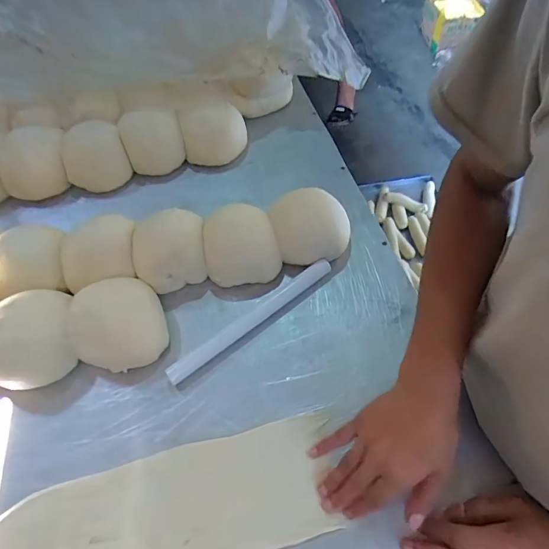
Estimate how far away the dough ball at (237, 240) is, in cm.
55.2
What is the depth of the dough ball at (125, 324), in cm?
49.5
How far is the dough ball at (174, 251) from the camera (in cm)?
54.6
